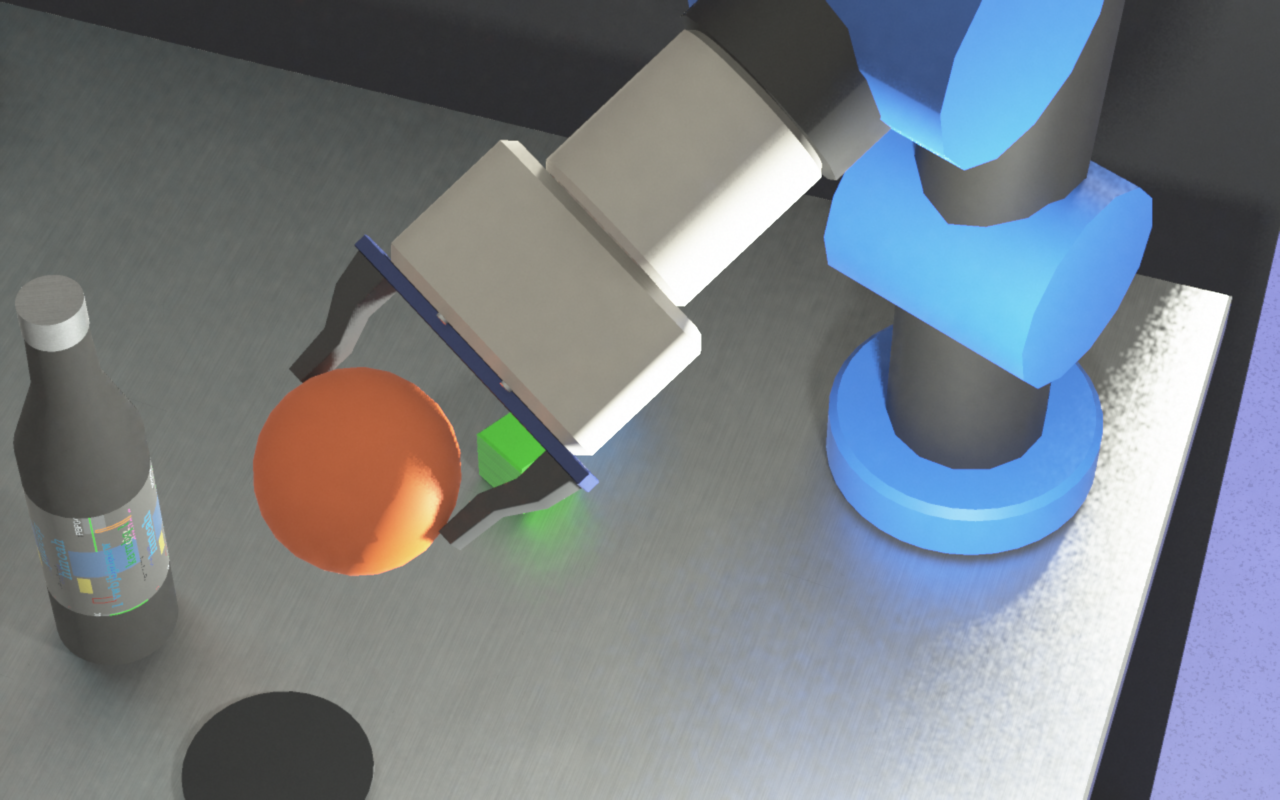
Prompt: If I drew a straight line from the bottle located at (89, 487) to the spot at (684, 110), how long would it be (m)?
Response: Approx. 0.44 m.

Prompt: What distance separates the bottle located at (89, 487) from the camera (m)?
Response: Approx. 1.40 m.

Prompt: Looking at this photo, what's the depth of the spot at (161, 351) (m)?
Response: Approx. 1.64 m.

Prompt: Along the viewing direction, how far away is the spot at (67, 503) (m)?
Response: Approx. 1.41 m.

